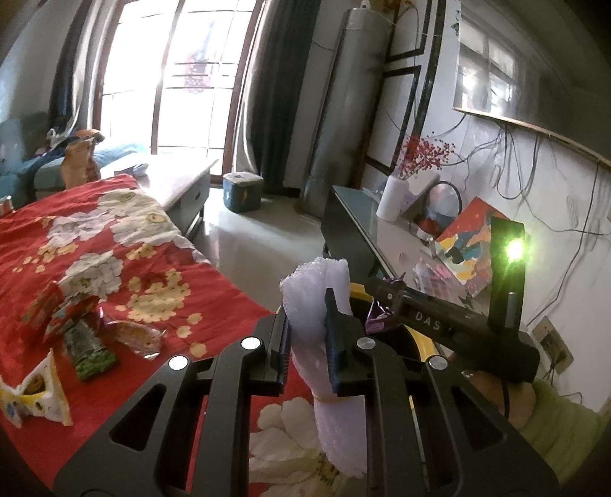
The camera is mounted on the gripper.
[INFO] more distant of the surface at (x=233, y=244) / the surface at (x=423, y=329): the surface at (x=233, y=244)
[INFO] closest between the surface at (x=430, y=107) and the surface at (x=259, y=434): the surface at (x=259, y=434)
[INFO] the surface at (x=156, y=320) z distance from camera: 0.207 metres
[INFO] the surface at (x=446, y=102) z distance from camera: 0.881 metres
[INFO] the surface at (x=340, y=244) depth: 1.101 metres
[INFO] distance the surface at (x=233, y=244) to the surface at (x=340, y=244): 0.664 metres
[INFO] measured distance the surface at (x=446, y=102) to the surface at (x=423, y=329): 1.247 metres
